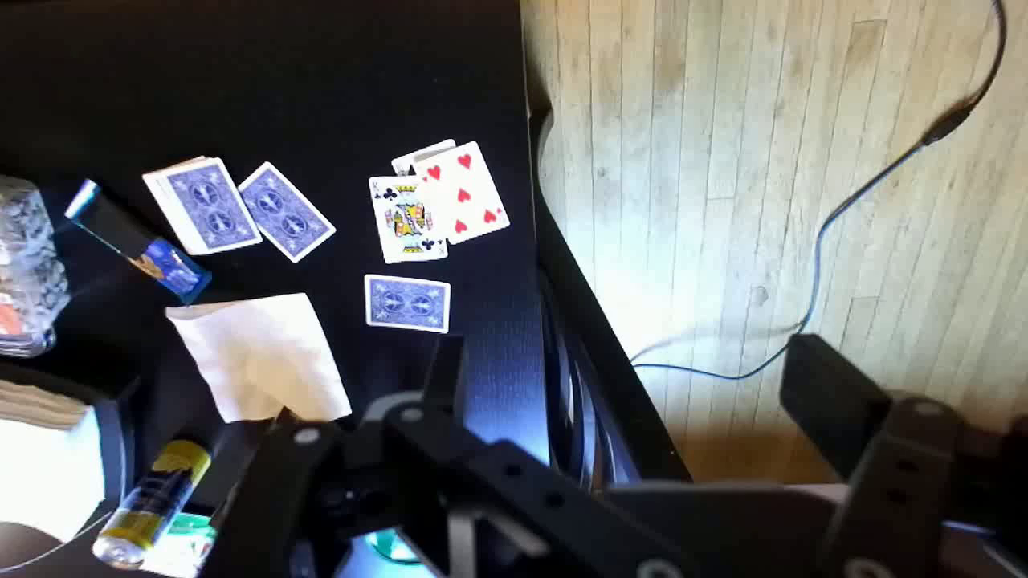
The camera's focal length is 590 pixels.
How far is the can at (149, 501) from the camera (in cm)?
67.4
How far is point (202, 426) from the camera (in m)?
0.733
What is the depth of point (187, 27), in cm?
48.8
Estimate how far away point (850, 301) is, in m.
1.483
